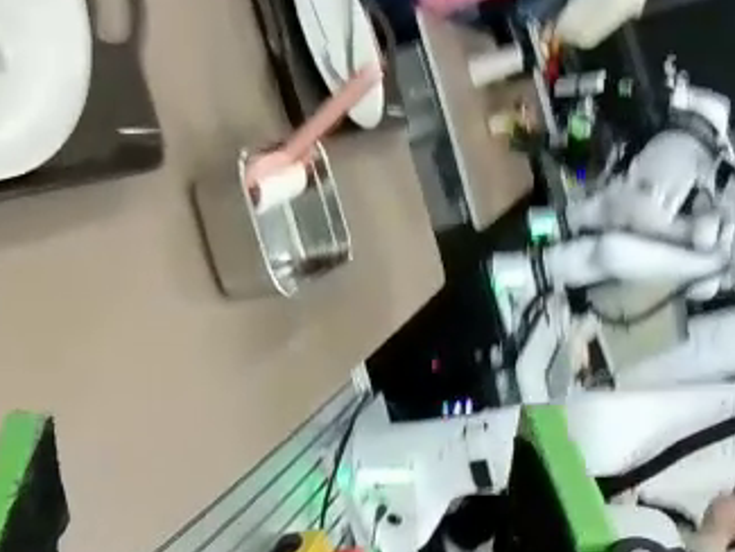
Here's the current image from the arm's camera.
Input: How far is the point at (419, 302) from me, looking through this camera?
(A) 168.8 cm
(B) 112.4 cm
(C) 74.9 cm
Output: (B) 112.4 cm
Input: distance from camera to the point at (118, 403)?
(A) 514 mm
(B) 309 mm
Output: (A) 514 mm
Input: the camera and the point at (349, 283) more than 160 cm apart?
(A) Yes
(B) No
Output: (B) No
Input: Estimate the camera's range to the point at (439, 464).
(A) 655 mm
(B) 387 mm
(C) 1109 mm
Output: (C) 1109 mm
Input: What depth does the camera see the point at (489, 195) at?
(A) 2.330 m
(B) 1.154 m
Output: (A) 2.330 m
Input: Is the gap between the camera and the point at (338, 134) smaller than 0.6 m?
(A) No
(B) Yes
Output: (A) No
